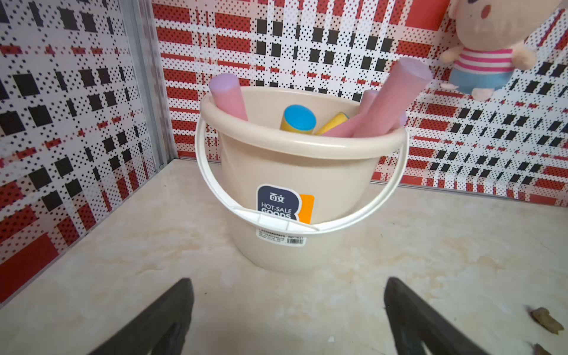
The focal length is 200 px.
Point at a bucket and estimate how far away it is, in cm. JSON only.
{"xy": [296, 179], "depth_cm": 15.7}
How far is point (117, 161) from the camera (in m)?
0.372
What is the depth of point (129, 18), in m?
0.345
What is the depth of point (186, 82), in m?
0.429
